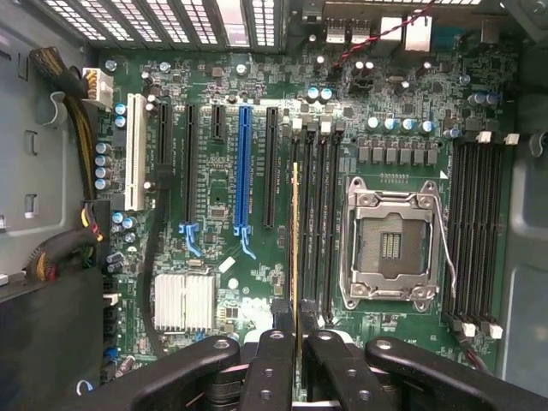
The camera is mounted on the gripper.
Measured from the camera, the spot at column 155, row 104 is 252 mm away.
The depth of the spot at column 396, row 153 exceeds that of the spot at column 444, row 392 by 172 mm.
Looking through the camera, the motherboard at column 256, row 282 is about 264 mm away.
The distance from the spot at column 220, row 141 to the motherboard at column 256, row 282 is 112 mm.
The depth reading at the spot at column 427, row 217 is 254 mm.
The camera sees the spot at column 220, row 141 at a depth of 259 mm.
